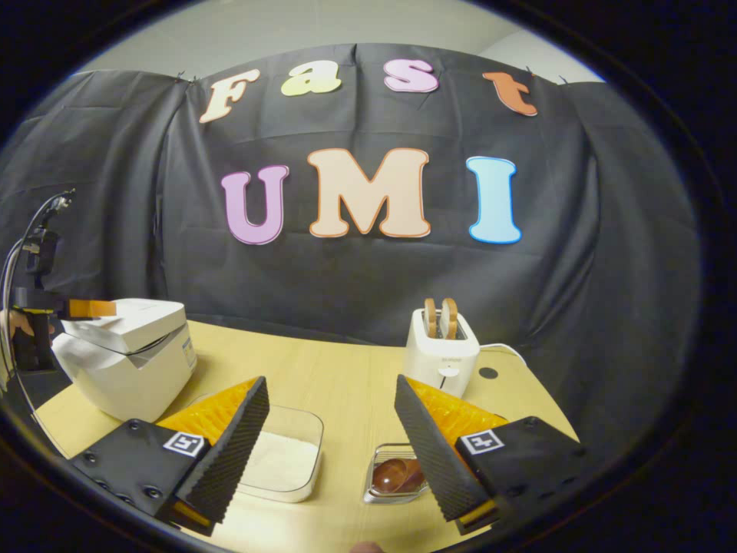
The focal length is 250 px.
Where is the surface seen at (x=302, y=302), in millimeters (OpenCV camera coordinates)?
(-229, 103, 847)

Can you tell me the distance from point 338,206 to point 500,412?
31.25 inches

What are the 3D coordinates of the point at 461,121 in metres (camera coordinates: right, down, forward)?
(0.351, -0.608, 0.664)

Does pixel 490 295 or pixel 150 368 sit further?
pixel 490 295

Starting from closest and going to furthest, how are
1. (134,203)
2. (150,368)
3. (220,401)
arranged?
(220,401), (150,368), (134,203)

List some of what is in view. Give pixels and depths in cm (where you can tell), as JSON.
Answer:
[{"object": "white toaster", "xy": [441, 349], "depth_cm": 43.0}, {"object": "chopstick holder", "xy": [392, 476]}, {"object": "rice cooker", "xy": [131, 361]}, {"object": "wooden table", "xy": [342, 377], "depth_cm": 56.7}]

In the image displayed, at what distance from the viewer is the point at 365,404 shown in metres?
0.47

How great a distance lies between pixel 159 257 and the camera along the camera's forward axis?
79.5 centimetres

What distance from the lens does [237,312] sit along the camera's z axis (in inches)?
34.40

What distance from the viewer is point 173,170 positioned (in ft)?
2.24

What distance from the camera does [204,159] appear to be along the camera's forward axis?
2.296 feet

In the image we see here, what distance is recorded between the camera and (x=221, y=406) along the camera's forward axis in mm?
86

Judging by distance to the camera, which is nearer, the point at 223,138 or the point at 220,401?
the point at 220,401

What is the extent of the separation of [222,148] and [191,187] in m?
0.21

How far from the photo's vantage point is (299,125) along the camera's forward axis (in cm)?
70.2

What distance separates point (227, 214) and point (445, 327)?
2.722 feet

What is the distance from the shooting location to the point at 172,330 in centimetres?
35.3

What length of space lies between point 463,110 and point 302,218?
0.75 meters
